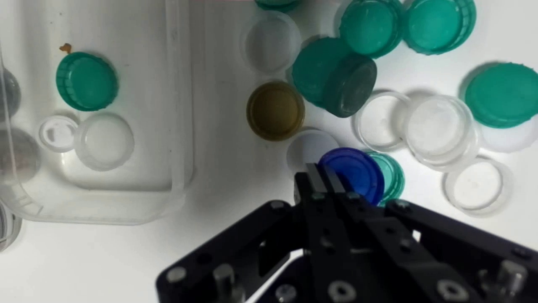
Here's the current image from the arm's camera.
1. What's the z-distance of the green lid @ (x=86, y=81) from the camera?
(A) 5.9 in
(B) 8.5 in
B
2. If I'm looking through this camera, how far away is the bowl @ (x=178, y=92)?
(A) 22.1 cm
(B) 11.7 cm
A
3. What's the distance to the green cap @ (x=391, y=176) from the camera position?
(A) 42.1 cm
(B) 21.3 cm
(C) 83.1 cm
B
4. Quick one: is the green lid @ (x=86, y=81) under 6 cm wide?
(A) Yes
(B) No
A
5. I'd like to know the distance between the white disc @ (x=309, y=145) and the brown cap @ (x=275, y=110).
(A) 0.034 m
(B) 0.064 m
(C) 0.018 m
A
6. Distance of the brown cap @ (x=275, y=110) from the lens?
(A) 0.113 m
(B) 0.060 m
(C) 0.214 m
C
